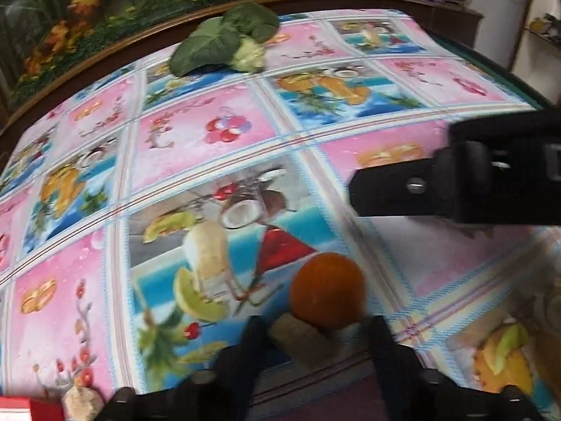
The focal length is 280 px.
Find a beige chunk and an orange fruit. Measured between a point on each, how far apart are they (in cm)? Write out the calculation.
Beige chunk: at (296, 337), depth ≈ 10.4 cm
Orange fruit: at (326, 289), depth ≈ 10.5 cm
Difference across the image ≈ 2.1 cm
Depth difference = 10.5 - 10.4 = 0.1 cm
Total distance = √(difference across the image² + depth difference²) = √(2.1² + 0.1²) = 2.1 cm
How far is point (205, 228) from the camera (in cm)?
15.7
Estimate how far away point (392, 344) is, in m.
0.098
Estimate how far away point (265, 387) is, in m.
0.112
